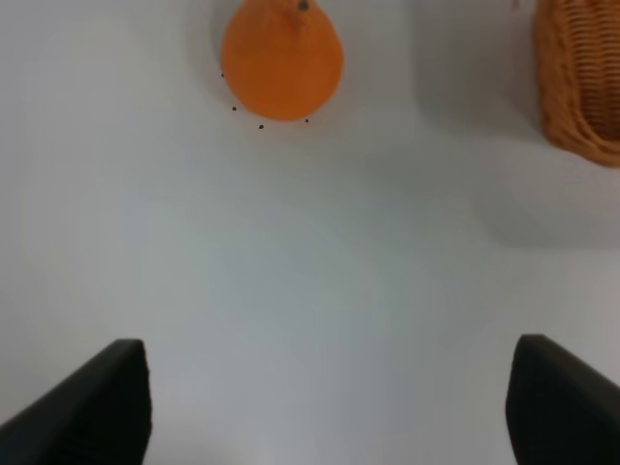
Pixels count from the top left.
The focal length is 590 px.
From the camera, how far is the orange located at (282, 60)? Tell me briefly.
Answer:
The depth is 40.2 cm.
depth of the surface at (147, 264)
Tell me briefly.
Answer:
41.1 cm.
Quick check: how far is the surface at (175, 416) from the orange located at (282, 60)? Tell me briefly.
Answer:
My estimate is 25.1 cm.
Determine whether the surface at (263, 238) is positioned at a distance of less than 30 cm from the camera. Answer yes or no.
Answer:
No.
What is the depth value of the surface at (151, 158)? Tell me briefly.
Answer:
42.3 cm.
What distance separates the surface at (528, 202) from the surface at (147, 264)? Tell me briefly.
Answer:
About 27.8 cm, straight-line.
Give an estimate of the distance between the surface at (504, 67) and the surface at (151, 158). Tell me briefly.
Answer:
~27.2 cm
